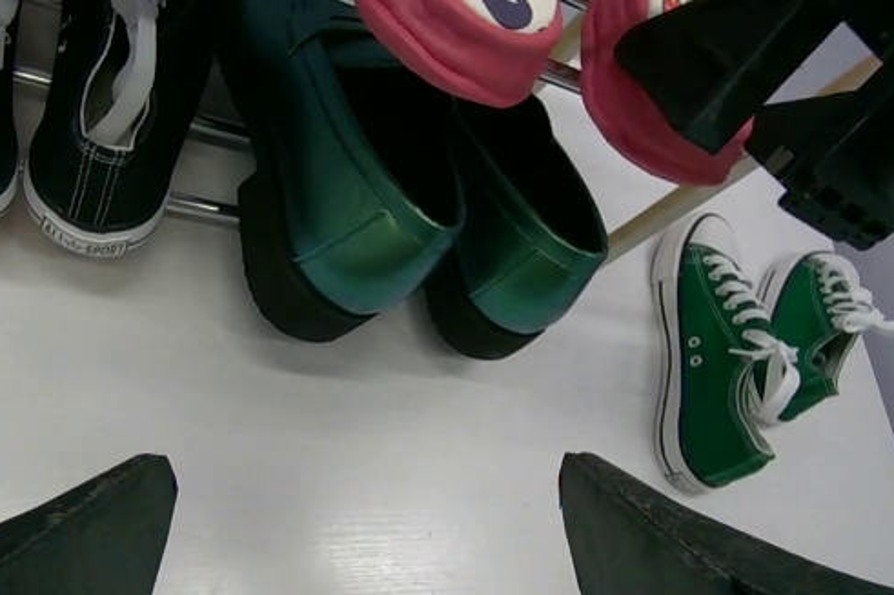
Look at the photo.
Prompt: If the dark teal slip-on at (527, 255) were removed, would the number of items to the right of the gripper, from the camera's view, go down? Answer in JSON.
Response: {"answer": "yes"}

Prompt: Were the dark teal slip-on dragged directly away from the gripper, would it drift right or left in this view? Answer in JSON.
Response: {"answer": "right"}

